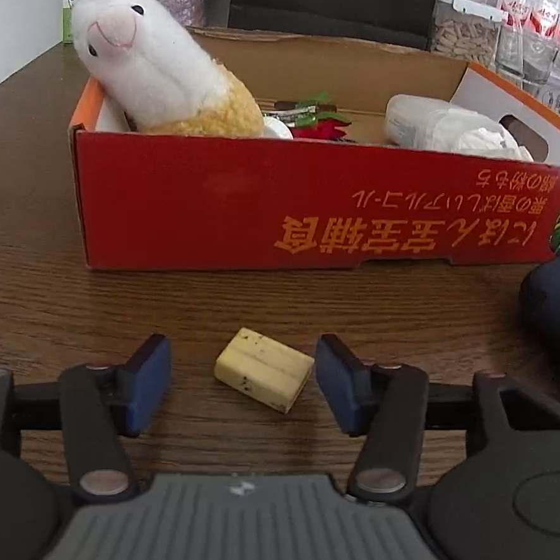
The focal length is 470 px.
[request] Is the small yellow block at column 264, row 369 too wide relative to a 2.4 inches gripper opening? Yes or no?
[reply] no
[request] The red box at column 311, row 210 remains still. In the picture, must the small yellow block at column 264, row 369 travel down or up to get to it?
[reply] up
